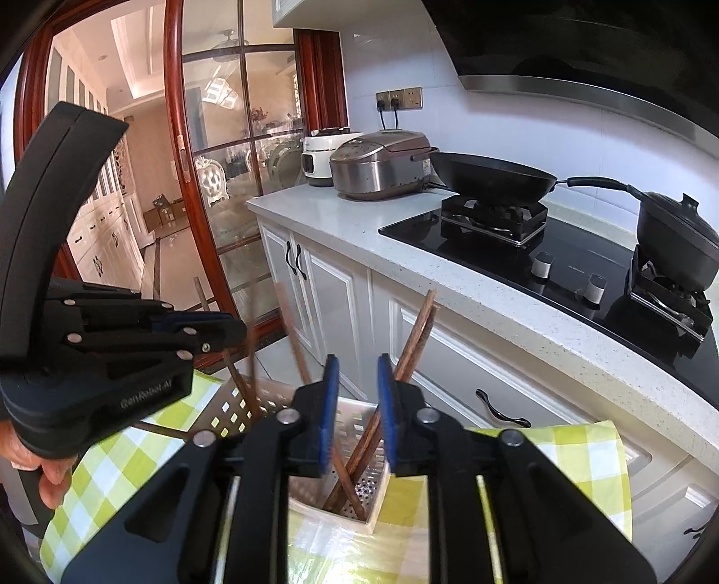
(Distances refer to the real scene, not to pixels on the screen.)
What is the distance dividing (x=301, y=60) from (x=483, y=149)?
1018 millimetres

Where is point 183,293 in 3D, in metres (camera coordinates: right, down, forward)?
(-1.562, -0.022, 2.123)

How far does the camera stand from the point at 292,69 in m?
1.034

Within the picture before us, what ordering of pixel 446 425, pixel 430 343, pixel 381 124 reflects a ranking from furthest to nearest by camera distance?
1. pixel 381 124
2. pixel 430 343
3. pixel 446 425

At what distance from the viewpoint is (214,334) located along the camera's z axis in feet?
0.464

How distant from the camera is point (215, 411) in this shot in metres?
0.191

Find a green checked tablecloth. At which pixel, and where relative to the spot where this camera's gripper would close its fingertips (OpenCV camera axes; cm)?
[562,453], offset (25.3, 16.0, 10.3)

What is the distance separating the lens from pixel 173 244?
3361mm

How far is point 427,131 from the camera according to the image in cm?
91.0

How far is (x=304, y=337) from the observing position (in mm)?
1245

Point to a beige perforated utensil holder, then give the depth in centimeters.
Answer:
[360, 422], 19.7 centimeters

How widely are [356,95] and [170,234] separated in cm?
417.9

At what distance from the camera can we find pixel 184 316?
0.443 ft

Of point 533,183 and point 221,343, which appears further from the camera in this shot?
point 533,183

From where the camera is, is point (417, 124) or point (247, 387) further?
point (417, 124)

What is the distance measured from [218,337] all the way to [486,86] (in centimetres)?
89.8

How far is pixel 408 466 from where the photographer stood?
65 millimetres

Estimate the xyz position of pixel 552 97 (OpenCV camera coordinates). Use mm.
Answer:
(544, -555, 476)

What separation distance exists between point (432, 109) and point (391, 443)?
110.0cm
